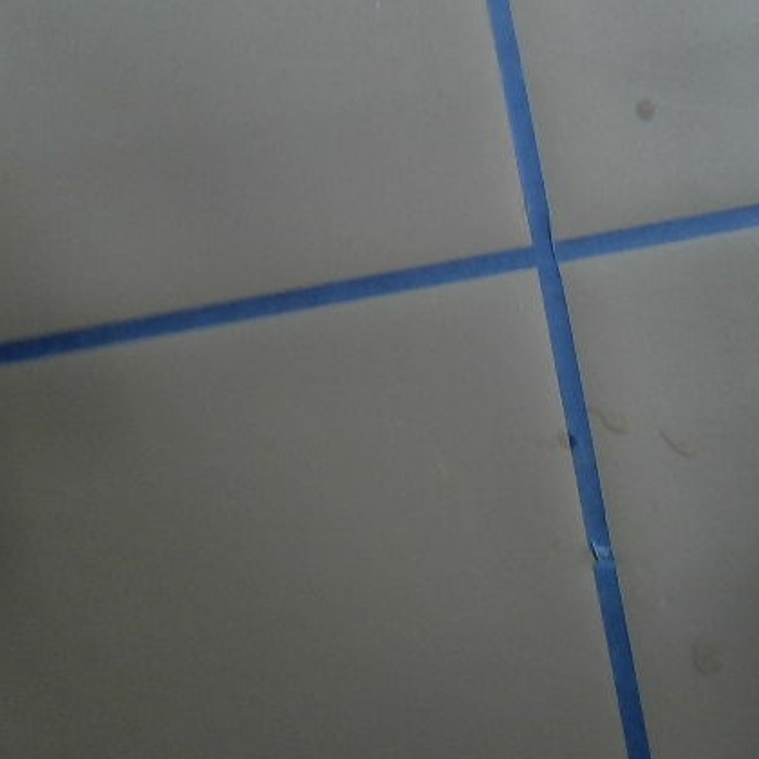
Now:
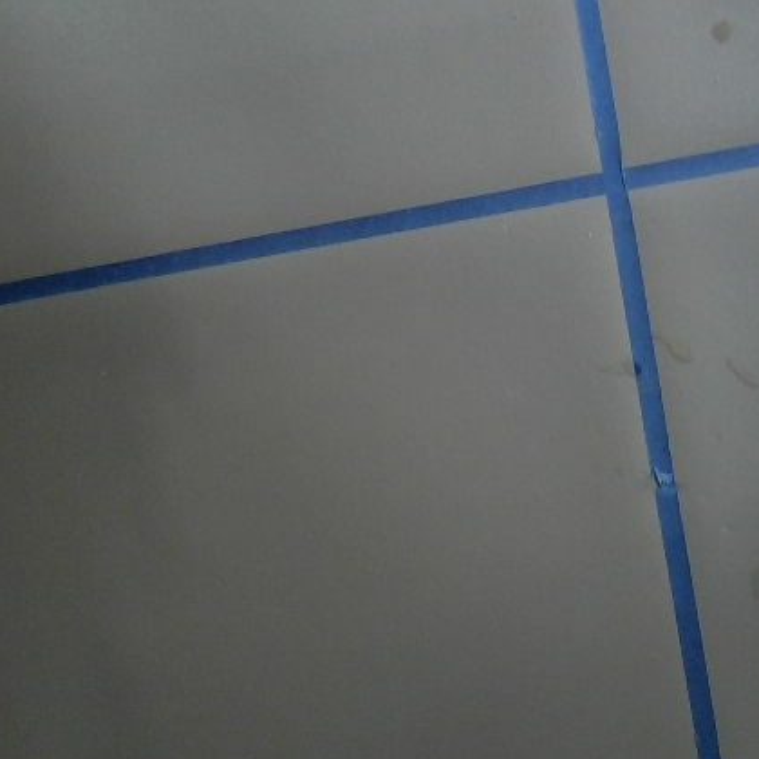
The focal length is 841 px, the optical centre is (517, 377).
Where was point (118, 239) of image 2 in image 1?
[21, 315]
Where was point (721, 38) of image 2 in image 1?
[645, 116]
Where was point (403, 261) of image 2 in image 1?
[330, 335]
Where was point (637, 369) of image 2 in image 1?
[571, 441]
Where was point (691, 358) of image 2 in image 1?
[625, 430]
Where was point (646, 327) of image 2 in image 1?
[579, 400]
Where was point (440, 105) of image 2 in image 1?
[366, 178]
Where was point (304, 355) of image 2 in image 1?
[225, 434]
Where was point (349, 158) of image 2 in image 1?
[272, 230]
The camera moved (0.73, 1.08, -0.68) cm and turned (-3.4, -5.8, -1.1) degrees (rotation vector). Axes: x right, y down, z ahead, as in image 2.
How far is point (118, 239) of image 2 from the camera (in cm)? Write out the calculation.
In image 1: (21, 315)
Lens distortion: small
Without the rotation = (21, 315) rotated by (3.4, 5.8, 1.1) degrees = (129, 261)
Parallax in y = 261 - 239 = 22 px
Pixels from centre = 261 - 377 = -116 px
Depth = (focal length × move down - pixels from centre × move ahead) / parallax = (841 × 1.08 - (-116) × (-0.68)) / 22 = (908.28 - 78.88) / 22 = 829.4 / 22 = 37.7 cm
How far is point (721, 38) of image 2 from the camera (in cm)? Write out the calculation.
In image 1: (645, 116)
Lens distortion: small
Without the rotation = (645, 116) rotated by (3.4, 5.8, 1.1) degrees = (743, 57)
Parallax in x = 743 - 721 = 22 px
Pixels from centre = 743 - 517 = 226 px
Depth = (focal length × move right - pixels from centre × move ahead) / parallax = (841 × 0.73 - 226 × (-0.68)) / 22 = (613.93 - (-153.68)) / 22 = 767.61 / 22 = 34.9 cm
